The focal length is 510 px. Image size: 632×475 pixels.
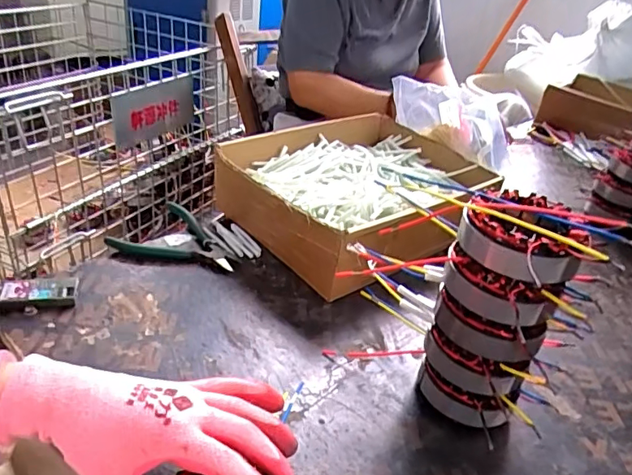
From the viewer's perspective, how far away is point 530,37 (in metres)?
1.521

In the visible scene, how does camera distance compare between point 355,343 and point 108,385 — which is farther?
point 355,343

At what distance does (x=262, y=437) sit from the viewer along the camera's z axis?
0.341m

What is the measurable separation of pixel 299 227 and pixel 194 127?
937 millimetres

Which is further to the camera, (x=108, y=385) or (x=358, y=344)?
(x=358, y=344)

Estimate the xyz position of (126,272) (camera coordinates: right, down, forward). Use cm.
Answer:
(-20.5, 3.7, 55.5)

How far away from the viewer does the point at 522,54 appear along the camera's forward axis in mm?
1464

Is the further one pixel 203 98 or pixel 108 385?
pixel 203 98

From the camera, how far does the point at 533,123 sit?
1149mm

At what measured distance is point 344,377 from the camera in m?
0.472

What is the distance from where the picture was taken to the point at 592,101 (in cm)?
108.9

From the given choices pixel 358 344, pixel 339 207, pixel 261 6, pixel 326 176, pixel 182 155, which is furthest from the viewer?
pixel 261 6

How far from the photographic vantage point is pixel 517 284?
0.356 metres

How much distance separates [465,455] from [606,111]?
95.2cm

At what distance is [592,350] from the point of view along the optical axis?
55.9 cm

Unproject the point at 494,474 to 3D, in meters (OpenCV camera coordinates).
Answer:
(0.143, 0.190, 0.411)

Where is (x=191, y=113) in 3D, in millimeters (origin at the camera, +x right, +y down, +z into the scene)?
(-330, -327, 1357)

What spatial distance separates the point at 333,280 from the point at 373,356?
0.301 feet

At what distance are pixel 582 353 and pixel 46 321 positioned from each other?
54.6 centimetres

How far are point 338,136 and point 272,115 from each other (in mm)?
487

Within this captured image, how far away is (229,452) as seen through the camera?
0.319 meters

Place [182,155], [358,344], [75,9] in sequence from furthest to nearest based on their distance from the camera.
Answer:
[75,9] → [182,155] → [358,344]

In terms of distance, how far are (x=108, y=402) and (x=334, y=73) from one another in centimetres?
85.6
